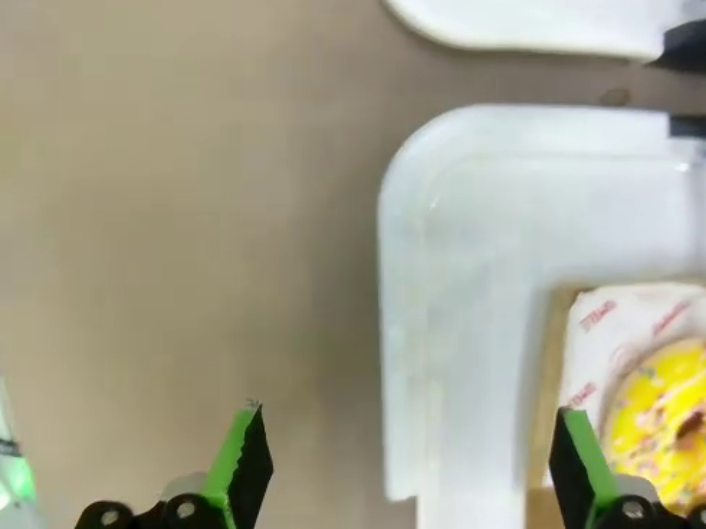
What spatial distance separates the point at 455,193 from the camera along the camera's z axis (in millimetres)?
222

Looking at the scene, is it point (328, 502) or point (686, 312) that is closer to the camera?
point (686, 312)

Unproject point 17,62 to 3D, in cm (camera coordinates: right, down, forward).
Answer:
(-18.3, -10.9, 22.7)

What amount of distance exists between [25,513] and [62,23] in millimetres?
494

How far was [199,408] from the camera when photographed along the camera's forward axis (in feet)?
0.86

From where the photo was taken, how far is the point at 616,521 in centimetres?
8.1

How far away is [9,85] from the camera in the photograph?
0.23 m

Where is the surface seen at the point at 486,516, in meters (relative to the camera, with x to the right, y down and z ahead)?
(0.072, 0.139, 0.258)

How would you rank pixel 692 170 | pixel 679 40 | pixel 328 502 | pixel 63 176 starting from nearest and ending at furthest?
pixel 679 40
pixel 692 170
pixel 63 176
pixel 328 502

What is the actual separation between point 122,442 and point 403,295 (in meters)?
0.18

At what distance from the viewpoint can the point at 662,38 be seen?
18.7 cm

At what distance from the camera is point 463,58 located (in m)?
0.22

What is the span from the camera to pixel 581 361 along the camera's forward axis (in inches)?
9.37

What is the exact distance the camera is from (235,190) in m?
0.24

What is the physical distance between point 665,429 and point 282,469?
198 millimetres

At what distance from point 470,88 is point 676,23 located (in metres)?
0.11

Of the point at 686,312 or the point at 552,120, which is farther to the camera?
the point at 686,312

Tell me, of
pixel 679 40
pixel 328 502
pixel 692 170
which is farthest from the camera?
pixel 328 502

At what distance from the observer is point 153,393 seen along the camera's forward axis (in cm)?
26.1

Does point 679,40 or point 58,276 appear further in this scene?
point 58,276

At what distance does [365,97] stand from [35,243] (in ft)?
0.62

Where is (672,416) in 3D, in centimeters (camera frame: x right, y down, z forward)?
(15.1, 7.2, 20.8)

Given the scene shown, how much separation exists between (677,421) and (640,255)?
8.4cm
